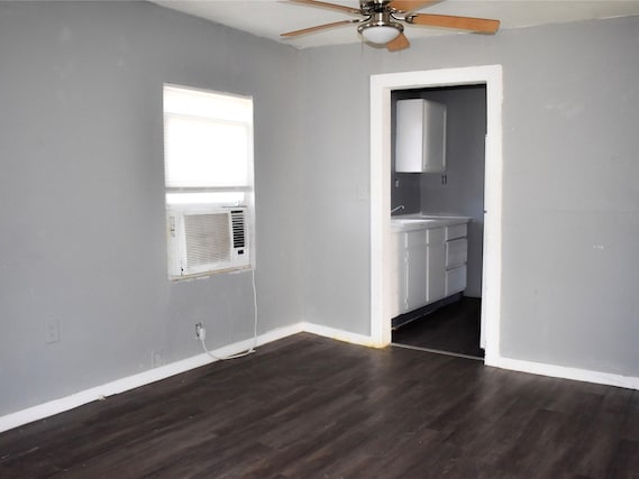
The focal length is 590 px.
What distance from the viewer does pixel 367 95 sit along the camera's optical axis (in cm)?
449

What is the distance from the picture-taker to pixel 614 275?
365cm

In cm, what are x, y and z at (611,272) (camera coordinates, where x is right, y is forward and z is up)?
(184, 366, -20)

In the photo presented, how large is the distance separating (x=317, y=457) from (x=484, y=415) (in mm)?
1027

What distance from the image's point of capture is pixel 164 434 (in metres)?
3.00

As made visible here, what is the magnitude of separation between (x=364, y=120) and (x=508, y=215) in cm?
133

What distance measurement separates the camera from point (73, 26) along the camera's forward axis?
10.5ft

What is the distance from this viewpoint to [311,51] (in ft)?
15.6

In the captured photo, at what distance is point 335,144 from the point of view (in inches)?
185

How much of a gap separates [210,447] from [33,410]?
1017mm

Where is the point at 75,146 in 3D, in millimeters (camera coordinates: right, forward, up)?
(-1335, 3251, 511)

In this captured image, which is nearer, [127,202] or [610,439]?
[610,439]

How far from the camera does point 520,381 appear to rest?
3.76 metres

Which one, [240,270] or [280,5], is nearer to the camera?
[280,5]

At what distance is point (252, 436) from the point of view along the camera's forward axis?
9.76 feet

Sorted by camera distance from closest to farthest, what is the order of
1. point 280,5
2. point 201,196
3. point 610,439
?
point 610,439, point 280,5, point 201,196

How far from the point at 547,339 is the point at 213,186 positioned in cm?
250

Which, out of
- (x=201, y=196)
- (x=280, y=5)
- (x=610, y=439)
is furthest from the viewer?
(x=201, y=196)

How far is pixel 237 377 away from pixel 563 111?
8.93 ft

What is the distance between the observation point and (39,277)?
3109 millimetres

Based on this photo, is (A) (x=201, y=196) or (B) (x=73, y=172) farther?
(A) (x=201, y=196)

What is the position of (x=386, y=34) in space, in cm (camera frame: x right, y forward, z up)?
(31, 270, 95)

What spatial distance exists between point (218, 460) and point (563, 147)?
2.80 meters
